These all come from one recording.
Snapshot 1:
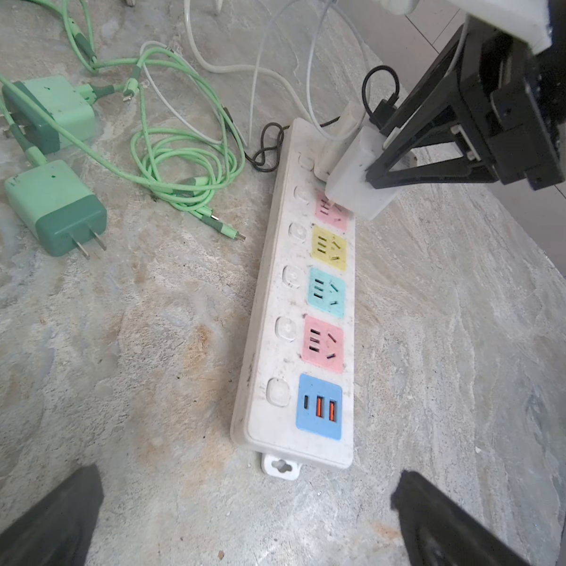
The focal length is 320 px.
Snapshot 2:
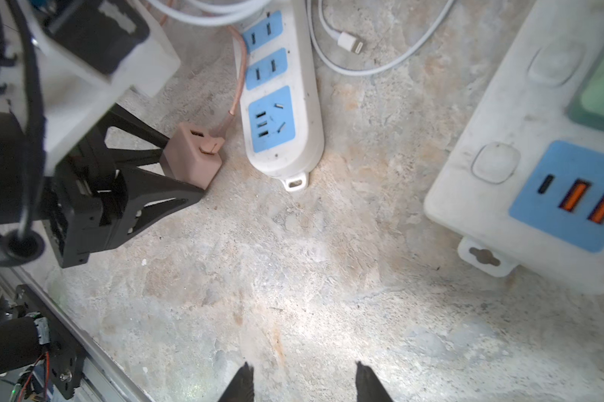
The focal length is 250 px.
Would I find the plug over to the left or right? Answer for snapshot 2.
left
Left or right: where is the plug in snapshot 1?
left
